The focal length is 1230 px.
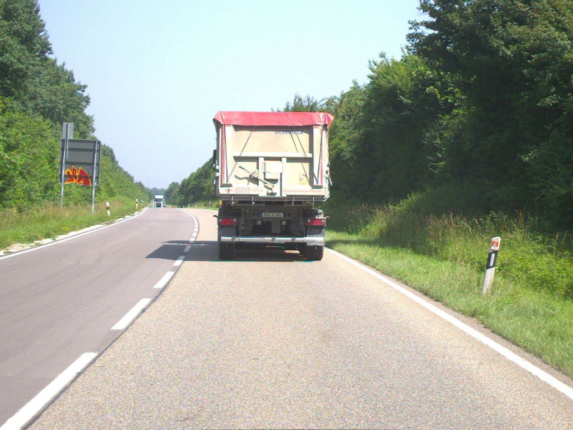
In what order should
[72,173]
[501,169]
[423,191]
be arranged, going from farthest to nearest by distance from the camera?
1. [72,173]
2. [423,191]
3. [501,169]

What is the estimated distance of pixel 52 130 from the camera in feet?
221

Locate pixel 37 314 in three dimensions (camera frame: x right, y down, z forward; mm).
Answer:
(-3055, 1219, 15093)

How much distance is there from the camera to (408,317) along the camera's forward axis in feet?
50.3

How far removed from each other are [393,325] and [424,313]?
1636 millimetres

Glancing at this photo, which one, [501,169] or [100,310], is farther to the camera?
[501,169]

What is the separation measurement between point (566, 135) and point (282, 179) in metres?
7.49

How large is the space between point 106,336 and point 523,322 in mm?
4645

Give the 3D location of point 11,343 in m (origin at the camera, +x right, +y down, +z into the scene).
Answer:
(-2.73, 1.27, 12.23)

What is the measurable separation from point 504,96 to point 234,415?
86.9ft

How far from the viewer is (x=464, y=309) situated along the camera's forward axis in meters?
16.4

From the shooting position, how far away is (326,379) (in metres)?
10.1

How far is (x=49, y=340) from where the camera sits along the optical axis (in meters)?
12.6

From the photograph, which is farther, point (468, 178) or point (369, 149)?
point (369, 149)

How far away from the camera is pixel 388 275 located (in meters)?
23.1

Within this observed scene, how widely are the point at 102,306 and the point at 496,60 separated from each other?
18.7 m

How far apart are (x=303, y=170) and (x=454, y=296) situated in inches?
381

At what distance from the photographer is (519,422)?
326 inches

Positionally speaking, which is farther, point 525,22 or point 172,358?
point 525,22

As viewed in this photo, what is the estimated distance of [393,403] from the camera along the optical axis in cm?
901

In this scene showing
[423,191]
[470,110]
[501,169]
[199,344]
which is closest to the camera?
[199,344]

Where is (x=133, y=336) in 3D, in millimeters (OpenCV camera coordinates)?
(-1652, 1300, 13256)

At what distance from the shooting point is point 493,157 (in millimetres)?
37697
